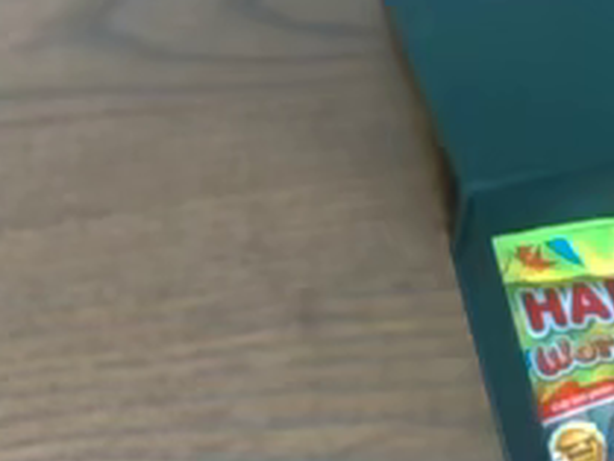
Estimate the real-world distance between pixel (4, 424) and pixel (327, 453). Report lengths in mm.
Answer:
152 mm
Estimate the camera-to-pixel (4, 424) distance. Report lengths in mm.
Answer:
458 mm
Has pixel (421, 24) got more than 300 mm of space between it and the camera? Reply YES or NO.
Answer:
YES
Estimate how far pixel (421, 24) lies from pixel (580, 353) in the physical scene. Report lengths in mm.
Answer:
178 mm
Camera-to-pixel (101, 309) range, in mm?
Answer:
473 mm
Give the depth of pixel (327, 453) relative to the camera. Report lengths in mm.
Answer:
441 mm
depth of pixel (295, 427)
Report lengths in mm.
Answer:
445 mm
